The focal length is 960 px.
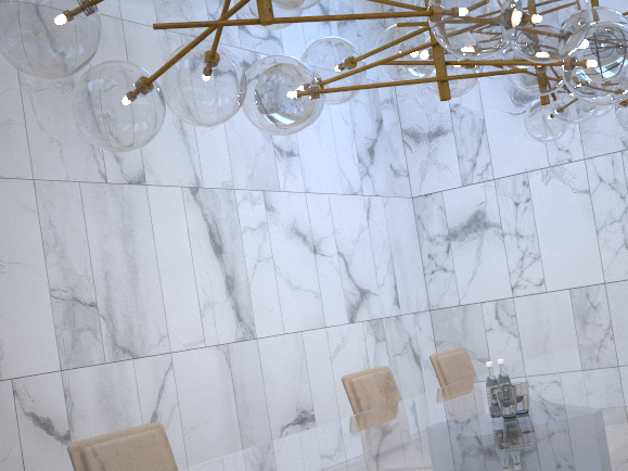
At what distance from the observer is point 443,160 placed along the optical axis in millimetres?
10313

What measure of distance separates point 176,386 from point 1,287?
158cm

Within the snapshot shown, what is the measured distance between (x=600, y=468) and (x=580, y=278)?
741cm

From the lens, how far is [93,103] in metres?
2.96

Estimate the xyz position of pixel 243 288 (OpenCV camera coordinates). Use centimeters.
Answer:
(-57, 43, 795)

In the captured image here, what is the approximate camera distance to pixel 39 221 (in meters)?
6.43

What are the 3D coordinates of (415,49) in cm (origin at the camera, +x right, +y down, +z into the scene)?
(38, -70, 362)

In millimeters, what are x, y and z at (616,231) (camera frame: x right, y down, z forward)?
(2961, -42, 9216)

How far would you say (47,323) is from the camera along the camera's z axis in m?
6.32

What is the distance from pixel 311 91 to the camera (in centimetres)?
337

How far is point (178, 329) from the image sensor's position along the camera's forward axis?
7261 mm

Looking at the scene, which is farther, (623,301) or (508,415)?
(623,301)

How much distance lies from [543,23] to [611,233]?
22.0ft

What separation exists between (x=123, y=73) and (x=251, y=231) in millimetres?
5198

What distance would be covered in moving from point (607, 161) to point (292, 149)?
10.2ft

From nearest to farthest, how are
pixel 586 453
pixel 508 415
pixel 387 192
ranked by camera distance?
pixel 586 453
pixel 508 415
pixel 387 192

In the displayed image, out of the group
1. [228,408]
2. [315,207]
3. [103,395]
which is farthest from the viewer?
[315,207]

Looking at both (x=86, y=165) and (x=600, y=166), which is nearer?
(x=86, y=165)

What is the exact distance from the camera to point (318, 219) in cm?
900

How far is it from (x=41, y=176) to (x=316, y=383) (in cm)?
318

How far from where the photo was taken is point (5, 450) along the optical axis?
590 centimetres

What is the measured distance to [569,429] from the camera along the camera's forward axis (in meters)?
2.99

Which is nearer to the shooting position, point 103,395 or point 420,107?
point 103,395
